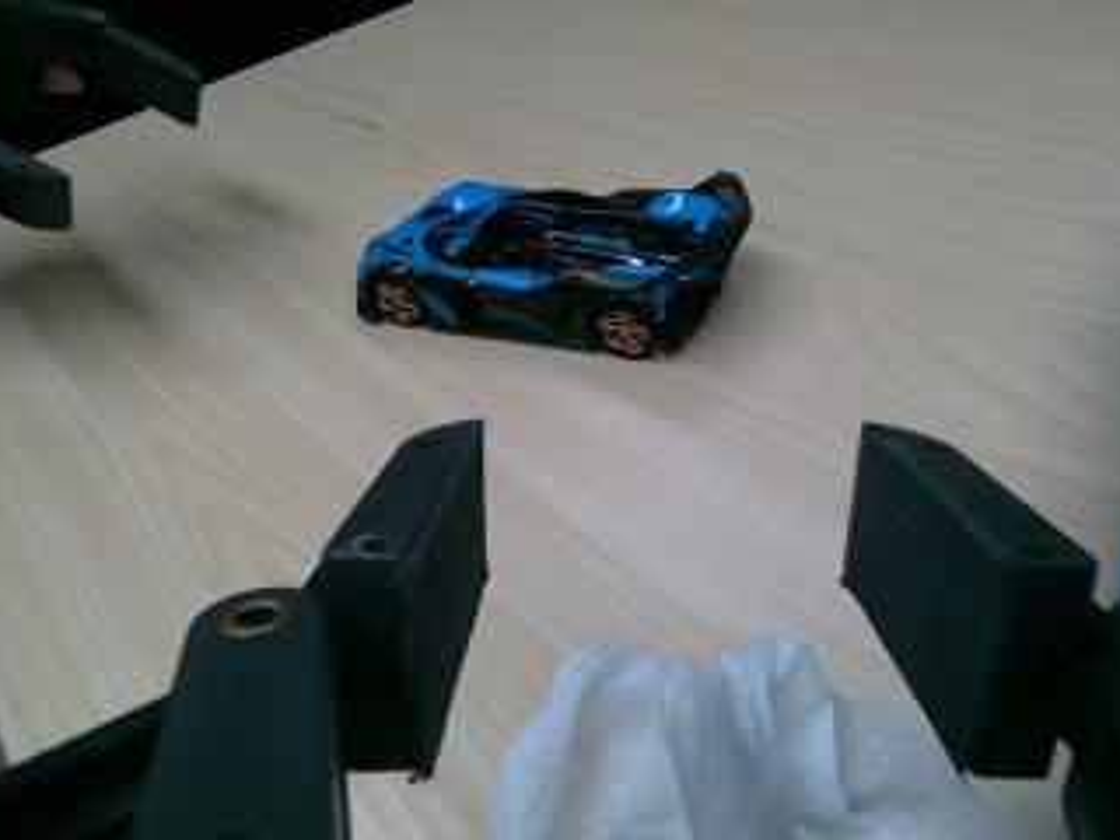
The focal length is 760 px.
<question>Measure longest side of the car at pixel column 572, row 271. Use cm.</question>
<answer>About 13.4 centimeters.</answer>
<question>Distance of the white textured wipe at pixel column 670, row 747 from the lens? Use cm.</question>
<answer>About 13.2 centimeters.</answer>
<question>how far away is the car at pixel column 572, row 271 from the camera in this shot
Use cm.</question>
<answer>About 24.9 centimeters.</answer>
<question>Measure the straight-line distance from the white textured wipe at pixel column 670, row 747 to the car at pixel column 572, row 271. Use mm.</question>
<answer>About 158 millimeters.</answer>
